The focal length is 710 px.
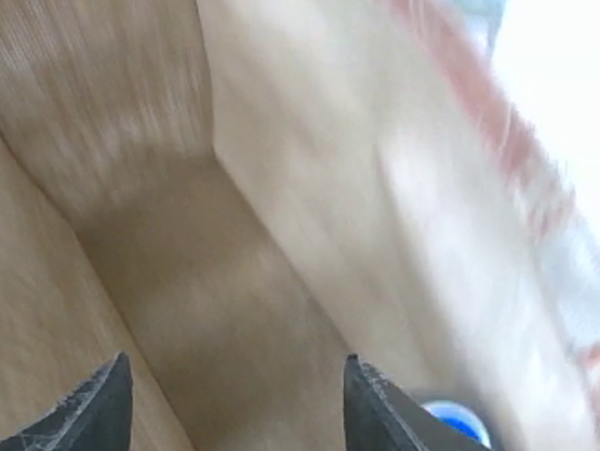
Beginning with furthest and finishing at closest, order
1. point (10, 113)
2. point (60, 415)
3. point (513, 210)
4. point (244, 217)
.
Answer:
point (244, 217), point (10, 113), point (513, 210), point (60, 415)

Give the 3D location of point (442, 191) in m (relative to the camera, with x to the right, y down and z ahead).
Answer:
(0.058, -0.013, 0.298)

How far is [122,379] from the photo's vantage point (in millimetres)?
132

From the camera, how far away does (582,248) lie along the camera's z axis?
222 mm

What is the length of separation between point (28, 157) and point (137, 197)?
11.5 centimetres

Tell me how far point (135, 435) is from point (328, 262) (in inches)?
6.04

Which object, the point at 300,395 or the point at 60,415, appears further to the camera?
the point at 300,395

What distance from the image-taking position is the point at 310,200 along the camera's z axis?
1.418ft

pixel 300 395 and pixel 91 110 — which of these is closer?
pixel 91 110

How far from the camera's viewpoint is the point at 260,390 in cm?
44.5

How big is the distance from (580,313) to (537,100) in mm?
339

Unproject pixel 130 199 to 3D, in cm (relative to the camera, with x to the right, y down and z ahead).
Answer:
(-12.1, -1.9, 49.9)

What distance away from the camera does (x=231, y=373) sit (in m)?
0.450

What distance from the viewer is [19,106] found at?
354mm

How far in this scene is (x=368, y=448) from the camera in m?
0.118

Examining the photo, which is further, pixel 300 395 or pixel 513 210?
pixel 300 395

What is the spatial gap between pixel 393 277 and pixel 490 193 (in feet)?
0.396

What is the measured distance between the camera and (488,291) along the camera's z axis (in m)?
0.270

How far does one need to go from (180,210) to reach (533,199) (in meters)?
0.302

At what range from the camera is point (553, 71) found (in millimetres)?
541

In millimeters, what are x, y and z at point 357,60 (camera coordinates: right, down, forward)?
(25, -73, 325)

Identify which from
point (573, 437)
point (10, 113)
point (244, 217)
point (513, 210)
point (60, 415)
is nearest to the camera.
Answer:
point (60, 415)

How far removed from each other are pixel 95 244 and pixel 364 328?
19.7 centimetres
